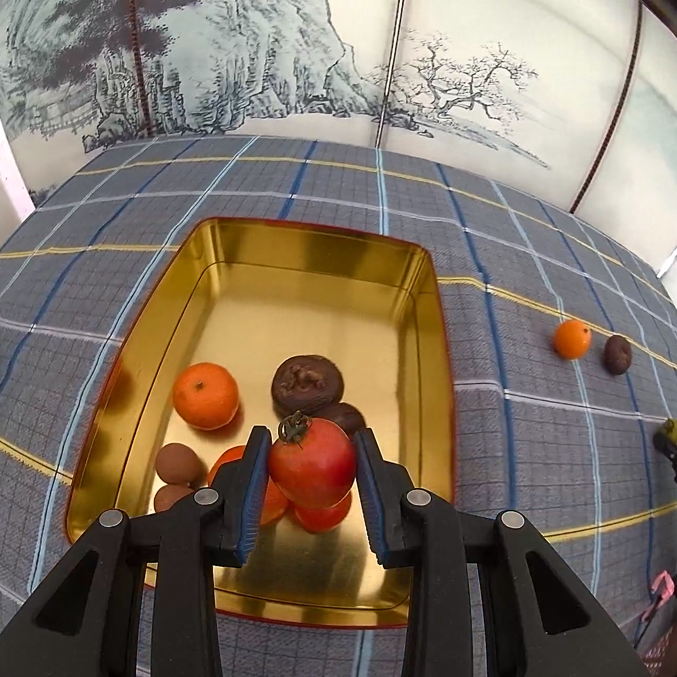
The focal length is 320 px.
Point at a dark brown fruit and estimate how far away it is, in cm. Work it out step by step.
Position in the image: (308, 384)
Edges: (271, 387), (343, 381)
Size in the image = √((343 - 271)² + (387 - 381)²) = 72 px
Physical size ≈ 4.1 cm
Distance from the camera = focal length · physical size / size in the image = 320 · 4.1 / 72 = 18.2 cm
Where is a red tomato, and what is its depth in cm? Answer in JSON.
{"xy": [313, 454], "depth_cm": 9.6}
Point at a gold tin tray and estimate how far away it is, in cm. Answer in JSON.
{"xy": [250, 295], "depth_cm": 24.2}
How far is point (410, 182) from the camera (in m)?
0.380
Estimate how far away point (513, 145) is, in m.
0.456
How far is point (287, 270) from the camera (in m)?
0.257
